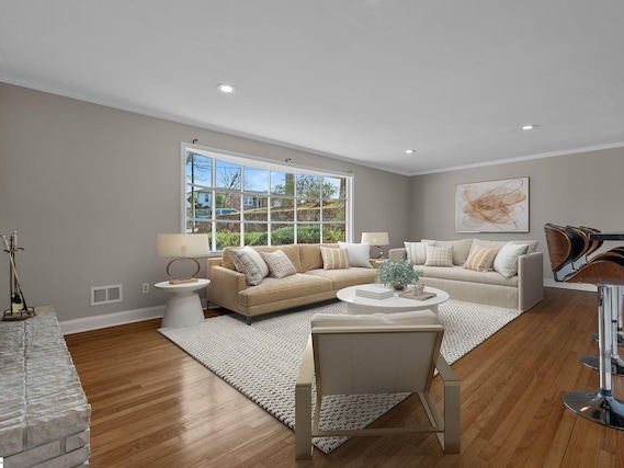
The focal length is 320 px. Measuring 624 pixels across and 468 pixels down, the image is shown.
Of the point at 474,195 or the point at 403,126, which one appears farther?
the point at 474,195

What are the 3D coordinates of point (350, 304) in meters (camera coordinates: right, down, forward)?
(0.37, 0.66, 3.01)

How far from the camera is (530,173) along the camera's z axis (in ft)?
18.9

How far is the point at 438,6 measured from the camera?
1924 mm

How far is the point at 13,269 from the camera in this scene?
217 centimetres

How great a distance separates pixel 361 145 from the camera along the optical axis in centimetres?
523

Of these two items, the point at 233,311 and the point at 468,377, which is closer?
the point at 468,377

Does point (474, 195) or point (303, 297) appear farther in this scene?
point (474, 195)

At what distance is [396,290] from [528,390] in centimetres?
153

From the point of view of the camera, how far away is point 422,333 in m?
1.40

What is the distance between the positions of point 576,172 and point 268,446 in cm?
629

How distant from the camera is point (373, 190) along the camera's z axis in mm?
6756

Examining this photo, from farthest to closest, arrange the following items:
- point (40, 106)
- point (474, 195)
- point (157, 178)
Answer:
point (474, 195), point (157, 178), point (40, 106)

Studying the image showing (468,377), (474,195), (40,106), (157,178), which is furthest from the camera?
(474,195)

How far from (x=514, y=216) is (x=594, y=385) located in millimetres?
4498

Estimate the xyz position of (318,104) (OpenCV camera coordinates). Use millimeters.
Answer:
(77, -1422, 3526)

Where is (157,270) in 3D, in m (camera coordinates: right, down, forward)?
(-1.85, 0.43, 3.93)

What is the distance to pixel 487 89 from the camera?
3.06m

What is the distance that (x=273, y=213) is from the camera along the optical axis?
535 centimetres

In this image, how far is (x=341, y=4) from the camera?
194 cm

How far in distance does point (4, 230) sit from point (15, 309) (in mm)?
1149

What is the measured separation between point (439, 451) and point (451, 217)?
6022mm

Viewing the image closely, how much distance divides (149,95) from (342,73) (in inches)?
78.8
